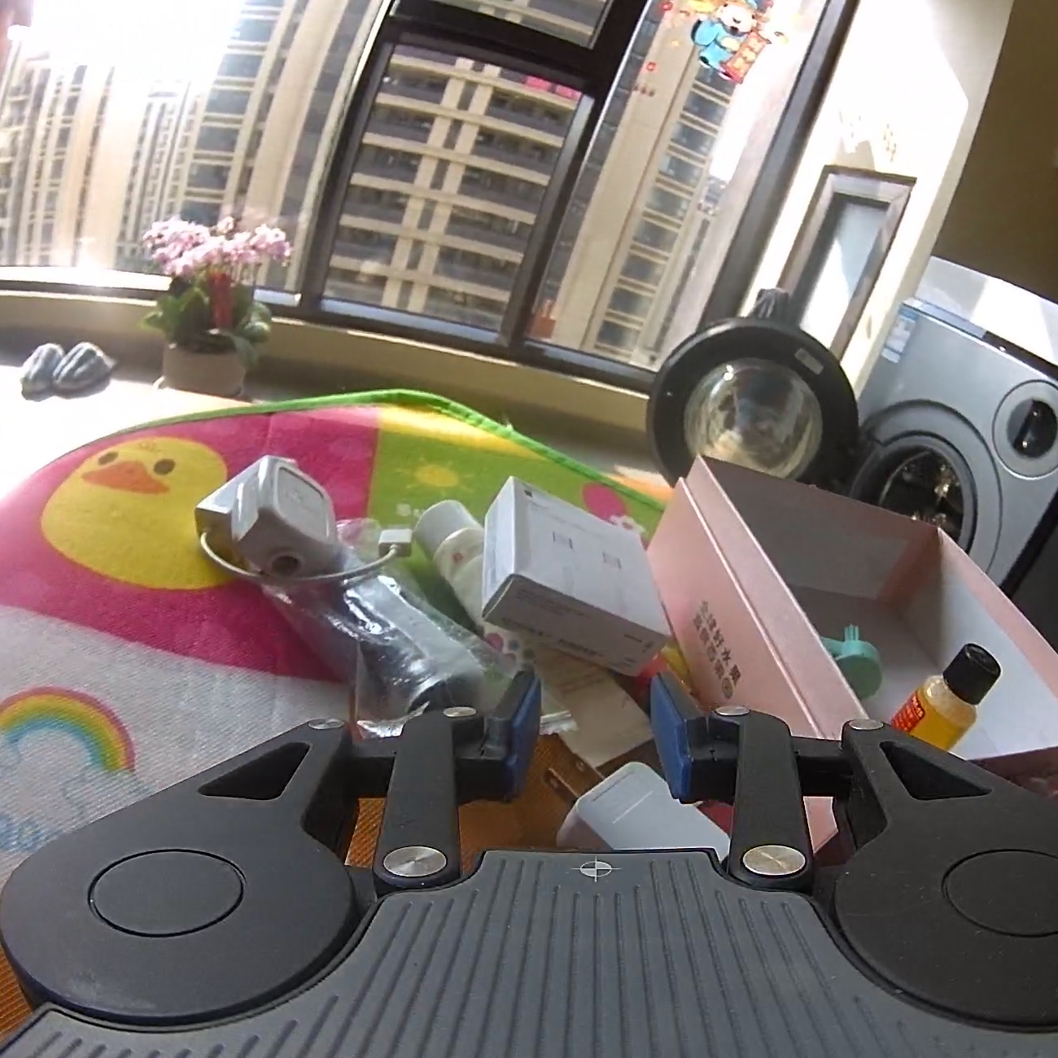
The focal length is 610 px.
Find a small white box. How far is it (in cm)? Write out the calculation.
Location: (566, 578)
Endpoints: (484, 542), (668, 625)
Size in pixels = sqrt((668 - 484)^2 + (625 - 542)^2) = 202 px
Actual size ≈ 7.8 cm
Distance from the camera = focal length * actual size / size in pixels = 610 * 7.8 / 202 = 23.6 cm
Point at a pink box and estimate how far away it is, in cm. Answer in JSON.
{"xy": [761, 563], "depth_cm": 23.8}
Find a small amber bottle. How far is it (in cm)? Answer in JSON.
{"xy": [937, 714], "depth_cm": 20.2}
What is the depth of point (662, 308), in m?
2.076
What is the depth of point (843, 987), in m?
0.041
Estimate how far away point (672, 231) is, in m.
1.918
